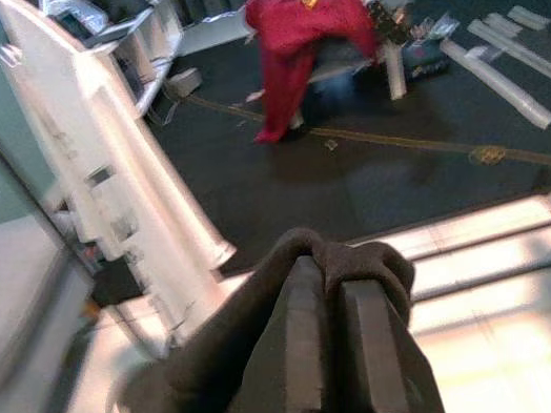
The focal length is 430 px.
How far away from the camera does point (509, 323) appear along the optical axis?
0.842 m

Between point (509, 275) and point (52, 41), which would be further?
point (509, 275)

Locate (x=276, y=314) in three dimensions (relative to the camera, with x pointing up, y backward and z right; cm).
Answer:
(-2.0, -7.8, 0.0)

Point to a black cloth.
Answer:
(276,386)

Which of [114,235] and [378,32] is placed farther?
[378,32]

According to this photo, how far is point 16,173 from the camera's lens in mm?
534

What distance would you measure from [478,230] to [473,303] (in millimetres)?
241

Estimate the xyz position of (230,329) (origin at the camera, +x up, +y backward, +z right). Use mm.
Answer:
(-30, -104, -11)

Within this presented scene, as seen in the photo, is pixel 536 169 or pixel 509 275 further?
pixel 536 169

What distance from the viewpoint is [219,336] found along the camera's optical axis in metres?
0.105

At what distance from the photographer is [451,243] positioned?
1061mm

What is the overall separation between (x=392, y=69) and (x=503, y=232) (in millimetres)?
874

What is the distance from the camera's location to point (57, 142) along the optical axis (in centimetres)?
58.0

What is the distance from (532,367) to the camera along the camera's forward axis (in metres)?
0.762

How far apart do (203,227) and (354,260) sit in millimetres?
397

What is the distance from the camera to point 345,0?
144.3 centimetres

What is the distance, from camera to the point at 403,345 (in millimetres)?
67

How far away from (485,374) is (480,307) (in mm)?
155
